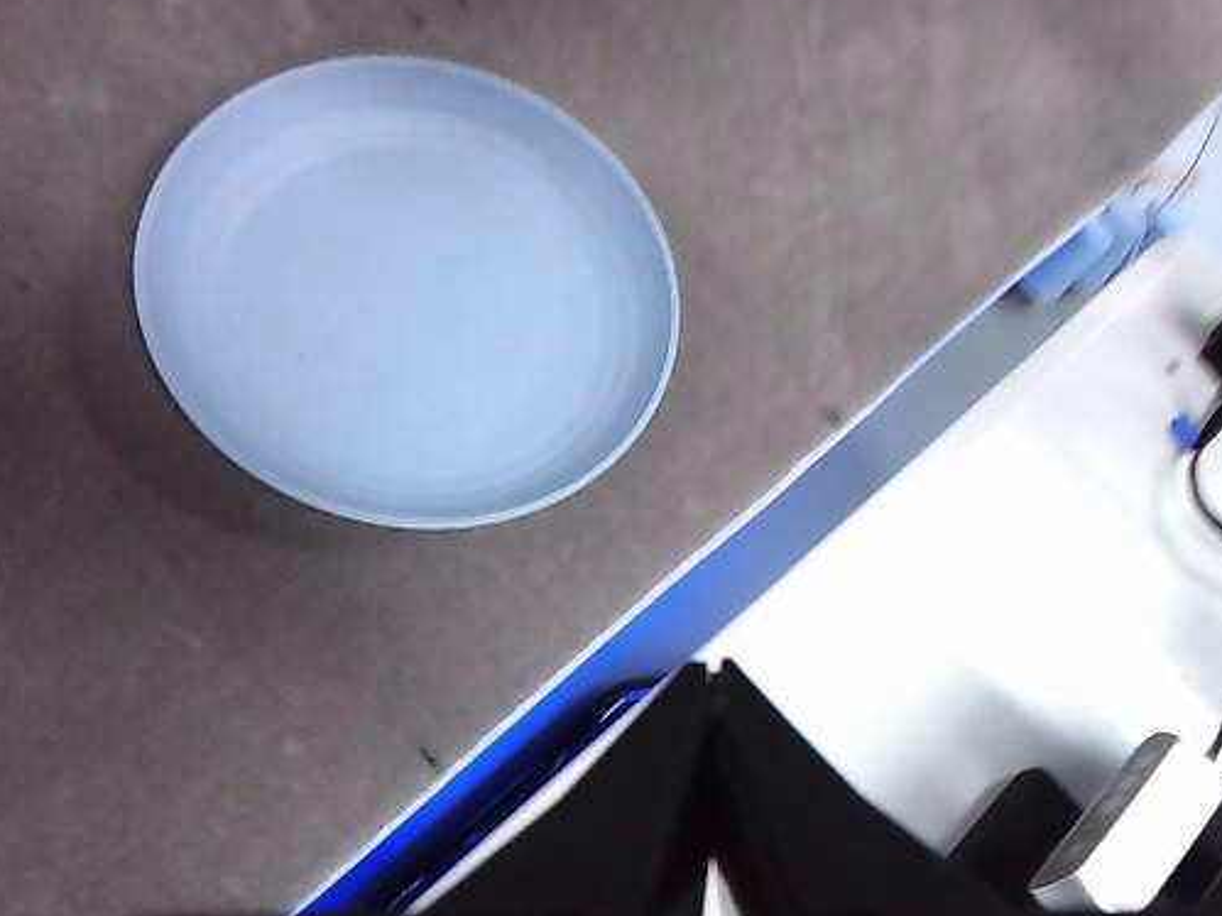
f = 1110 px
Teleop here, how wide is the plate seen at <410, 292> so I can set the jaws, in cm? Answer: Something like 19.7 cm.
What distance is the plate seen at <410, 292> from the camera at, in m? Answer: It's roughly 0.434 m from the lens.
